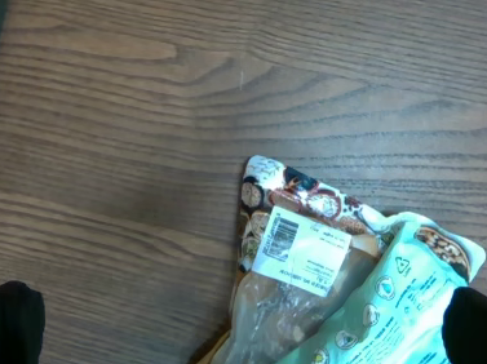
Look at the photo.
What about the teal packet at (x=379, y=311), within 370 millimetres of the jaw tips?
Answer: Yes
